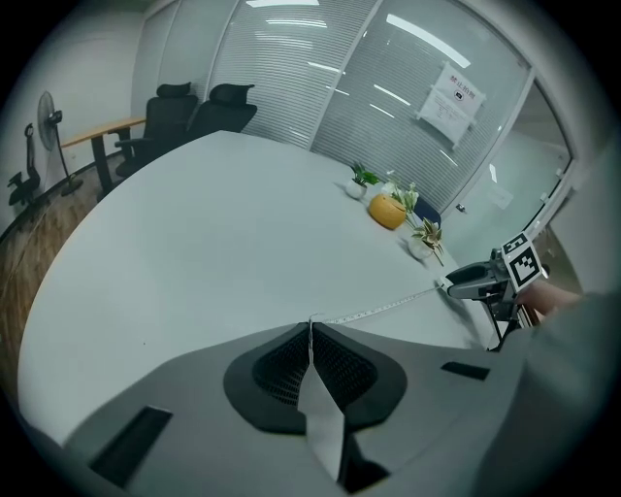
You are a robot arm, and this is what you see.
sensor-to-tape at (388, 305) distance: 0.181 metres
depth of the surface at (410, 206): 0.440 metres
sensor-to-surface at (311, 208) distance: 0.280 metres
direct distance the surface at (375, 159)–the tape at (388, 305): 1.024 metres
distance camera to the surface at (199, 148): 0.323 metres
